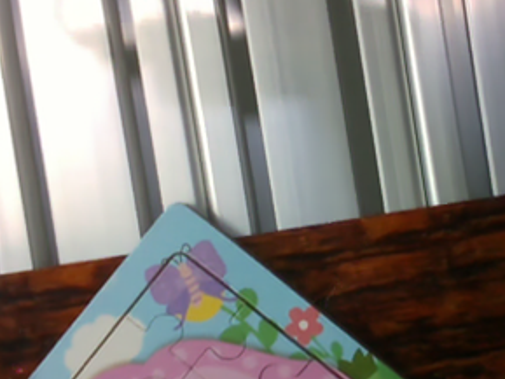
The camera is 29 cm above the table.
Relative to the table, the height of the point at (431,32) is 0 cm.
